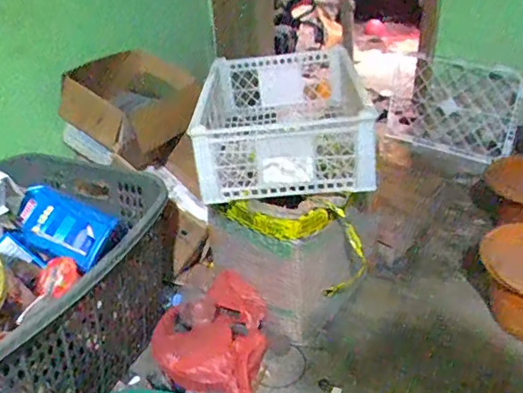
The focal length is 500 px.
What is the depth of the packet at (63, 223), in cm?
77.9
